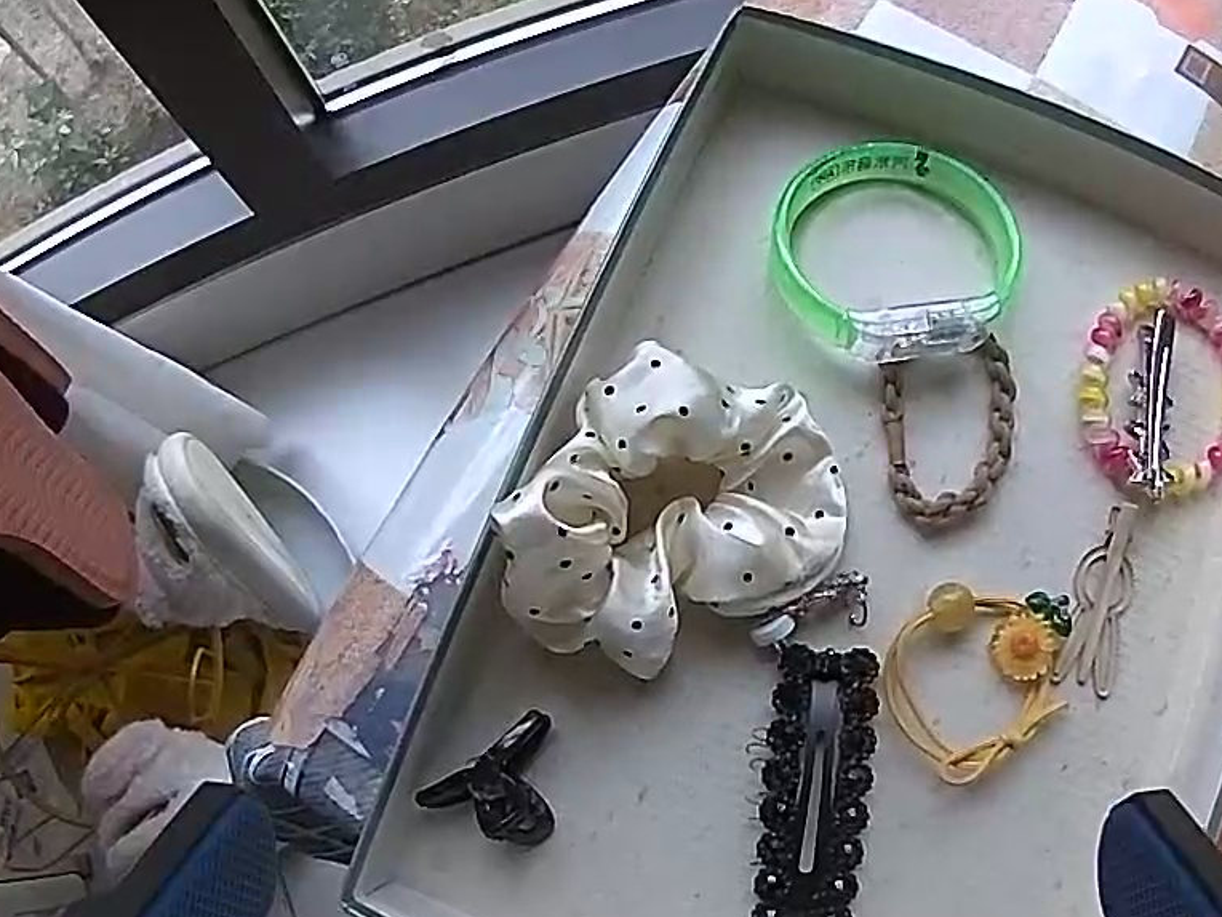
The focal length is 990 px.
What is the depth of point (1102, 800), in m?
0.262
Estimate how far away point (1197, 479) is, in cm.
27.6
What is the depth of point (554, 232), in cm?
93.8
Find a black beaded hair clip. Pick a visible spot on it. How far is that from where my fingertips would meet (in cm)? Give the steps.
Where the fingertips would meet: at (679, 766), depth ≈ 13.1 cm
Black beaded hair clip: at (816, 770), depth ≈ 25.8 cm
Ahead = object depth − fingertip depth = 25.8 − 13.1 = 12.7 cm
Right of the fingertips ≈ 3.7 cm
Down from the fingertips ≈ 3.6 cm
Total distance = √(ahead² + right² + down²) = √(12.7² + 3.7² + 3.6²) = 13.7 cm
